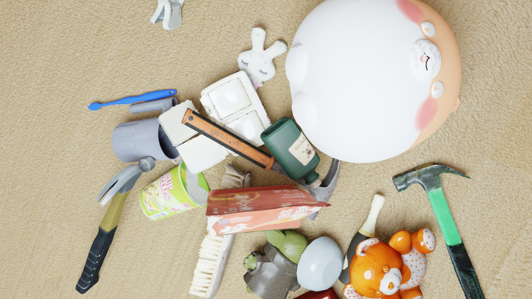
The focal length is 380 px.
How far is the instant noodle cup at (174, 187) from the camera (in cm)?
73.8
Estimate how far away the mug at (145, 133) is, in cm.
73.0
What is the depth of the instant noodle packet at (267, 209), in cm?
57.9
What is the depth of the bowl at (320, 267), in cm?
71.5
